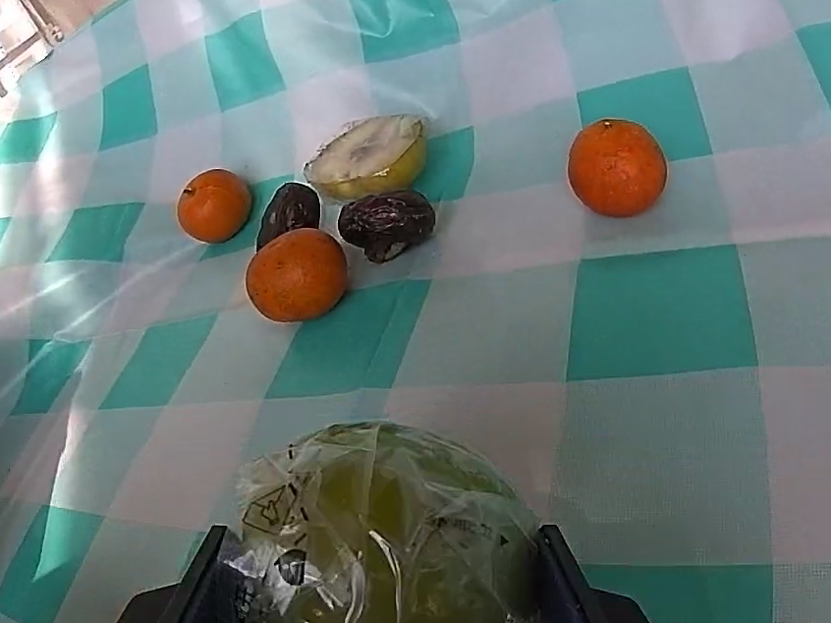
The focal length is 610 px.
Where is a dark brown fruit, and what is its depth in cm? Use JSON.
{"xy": [393, 223], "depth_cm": 23.2}
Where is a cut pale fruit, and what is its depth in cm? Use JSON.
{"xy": [377, 156], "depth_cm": 26.8}
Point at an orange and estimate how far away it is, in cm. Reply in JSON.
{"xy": [617, 170], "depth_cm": 19.0}
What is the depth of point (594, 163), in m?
0.19
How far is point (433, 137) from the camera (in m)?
0.30
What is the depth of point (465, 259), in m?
0.23
